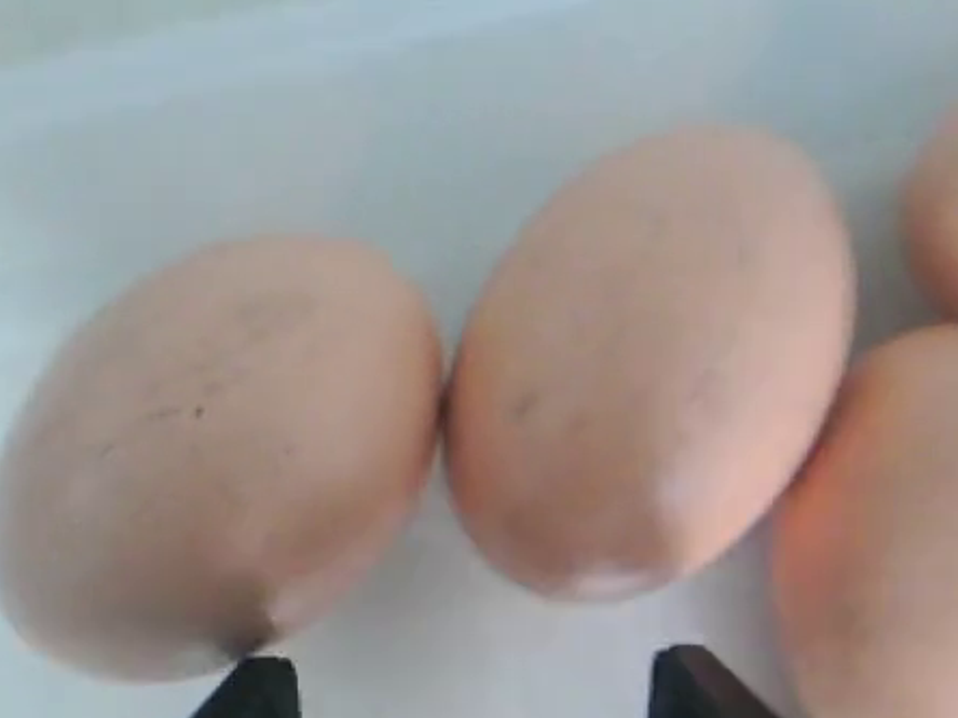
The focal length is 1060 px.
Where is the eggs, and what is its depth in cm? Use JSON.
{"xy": [635, 371], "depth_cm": 11.4}
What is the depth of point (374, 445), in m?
0.117
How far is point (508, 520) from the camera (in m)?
0.119
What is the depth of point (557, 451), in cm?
11.5
